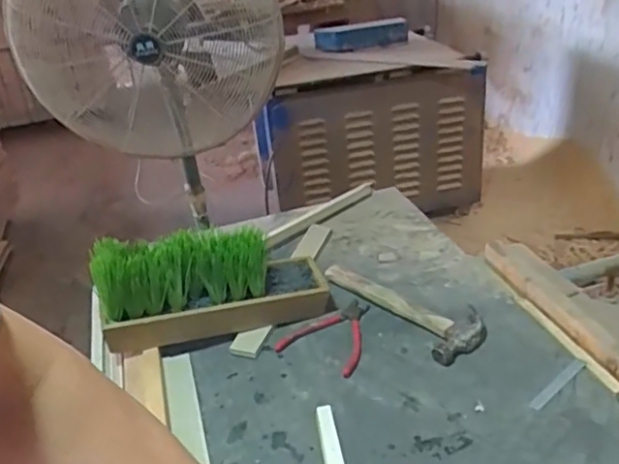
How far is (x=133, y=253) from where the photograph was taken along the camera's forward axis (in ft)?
2.452

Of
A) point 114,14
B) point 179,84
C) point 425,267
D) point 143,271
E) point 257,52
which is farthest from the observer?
point 257,52

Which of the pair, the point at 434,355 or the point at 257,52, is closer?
the point at 434,355

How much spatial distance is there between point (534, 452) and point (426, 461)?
11.3 centimetres

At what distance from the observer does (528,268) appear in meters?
0.910

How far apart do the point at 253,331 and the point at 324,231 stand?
0.319 metres

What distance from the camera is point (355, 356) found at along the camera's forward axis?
0.785m

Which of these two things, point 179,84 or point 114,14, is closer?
point 114,14

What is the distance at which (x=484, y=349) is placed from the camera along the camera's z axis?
787 millimetres

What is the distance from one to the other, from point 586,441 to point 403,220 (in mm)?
528

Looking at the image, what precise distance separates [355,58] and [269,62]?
0.353 m

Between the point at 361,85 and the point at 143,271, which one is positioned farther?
the point at 361,85

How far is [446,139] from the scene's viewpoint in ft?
8.732

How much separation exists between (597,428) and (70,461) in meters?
0.549

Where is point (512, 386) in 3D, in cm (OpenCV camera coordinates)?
(24.4, 18.5, 72.7)

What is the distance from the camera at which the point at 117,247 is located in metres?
0.763

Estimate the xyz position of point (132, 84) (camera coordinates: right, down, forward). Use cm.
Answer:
(-38.4, -32.0, 132.4)

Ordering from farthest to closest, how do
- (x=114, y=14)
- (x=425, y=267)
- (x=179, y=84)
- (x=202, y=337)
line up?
1. (x=179, y=84)
2. (x=114, y=14)
3. (x=425, y=267)
4. (x=202, y=337)

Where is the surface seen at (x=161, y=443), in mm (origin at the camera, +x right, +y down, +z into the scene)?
(-99, 141, 409)

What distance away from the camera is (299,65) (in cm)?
258.8

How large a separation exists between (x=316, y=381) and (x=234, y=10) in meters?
2.329

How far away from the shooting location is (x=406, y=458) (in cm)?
65.2

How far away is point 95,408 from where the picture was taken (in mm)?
387
